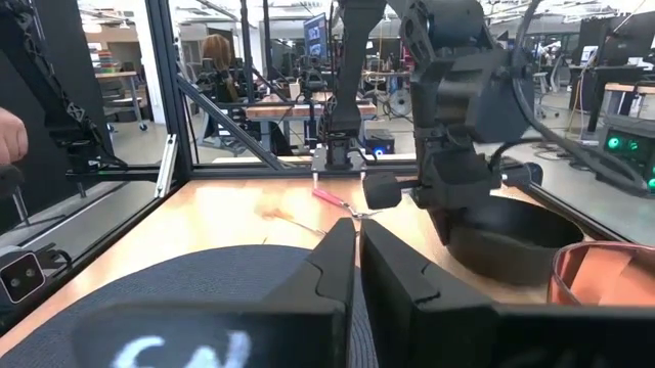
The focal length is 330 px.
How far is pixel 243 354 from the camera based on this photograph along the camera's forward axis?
36 mm

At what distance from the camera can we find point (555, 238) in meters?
0.438

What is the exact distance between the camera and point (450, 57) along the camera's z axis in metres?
0.325

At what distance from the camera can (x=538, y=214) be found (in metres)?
0.463

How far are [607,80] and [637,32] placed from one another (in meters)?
0.450

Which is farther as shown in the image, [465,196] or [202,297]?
[202,297]

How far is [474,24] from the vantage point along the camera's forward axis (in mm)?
336

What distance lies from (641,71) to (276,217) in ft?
13.231

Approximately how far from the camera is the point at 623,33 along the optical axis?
3.156 meters

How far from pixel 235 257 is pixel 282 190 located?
27.3cm

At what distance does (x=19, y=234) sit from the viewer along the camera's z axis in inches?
91.87

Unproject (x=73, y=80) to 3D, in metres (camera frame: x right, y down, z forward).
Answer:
(-2.147, -0.870, 2.774)

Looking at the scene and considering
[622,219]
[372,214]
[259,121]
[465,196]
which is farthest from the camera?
[622,219]

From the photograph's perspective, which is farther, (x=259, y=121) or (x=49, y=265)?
(x=259, y=121)

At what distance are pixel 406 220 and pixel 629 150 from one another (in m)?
3.442

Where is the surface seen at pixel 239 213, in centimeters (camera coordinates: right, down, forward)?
(-16.3, 5.7, 62.5)

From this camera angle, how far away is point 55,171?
8.649ft

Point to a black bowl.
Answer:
(512,240)
